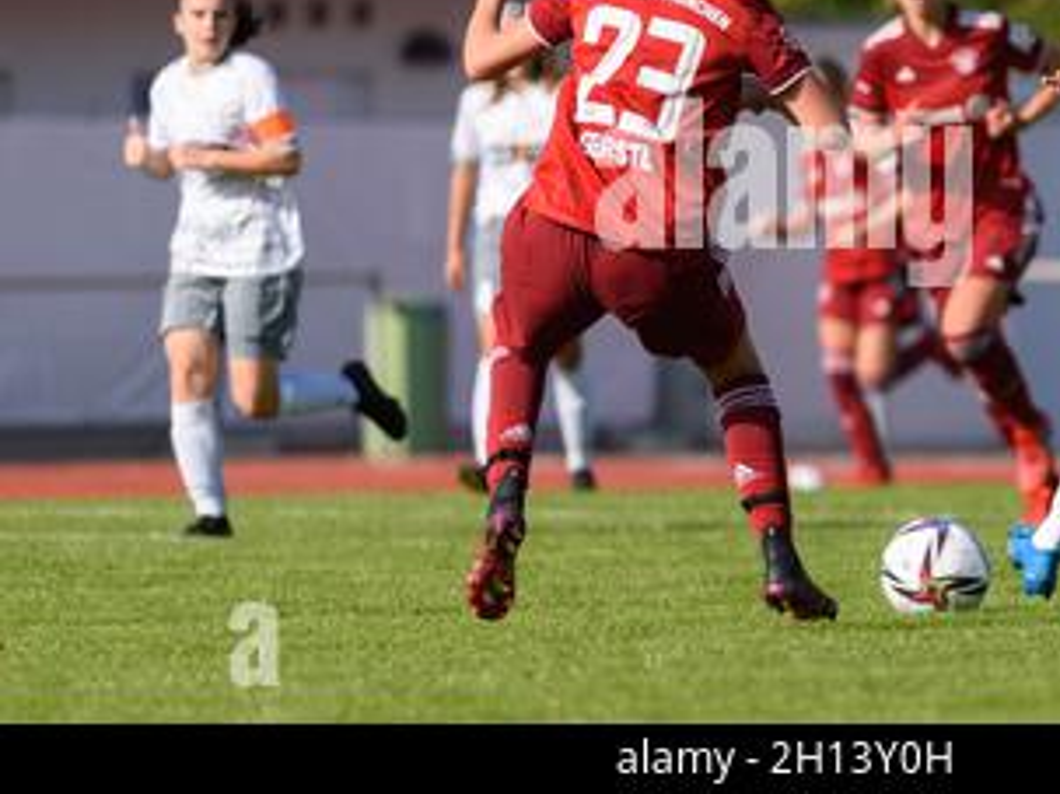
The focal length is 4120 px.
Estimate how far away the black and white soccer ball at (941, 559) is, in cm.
1144.5
